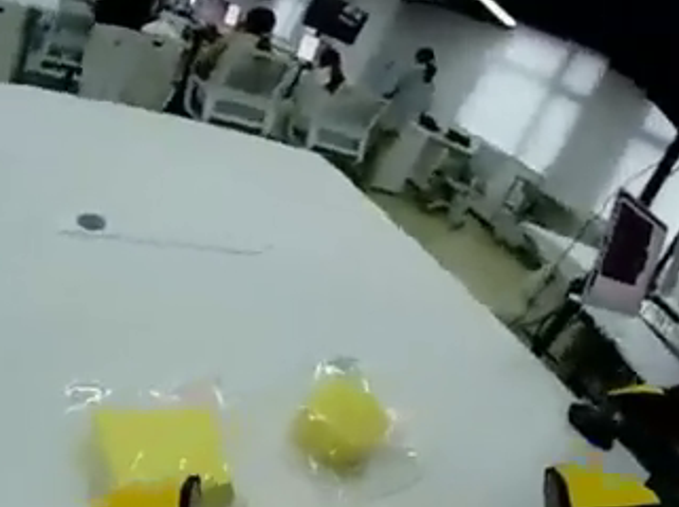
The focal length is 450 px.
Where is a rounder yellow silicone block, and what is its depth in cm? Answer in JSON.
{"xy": [343, 421], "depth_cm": 36.7}
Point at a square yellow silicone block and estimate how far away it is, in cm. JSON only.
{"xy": [159, 451], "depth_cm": 25.0}
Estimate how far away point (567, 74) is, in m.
4.605
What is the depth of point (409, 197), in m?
4.779
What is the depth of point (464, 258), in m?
3.871
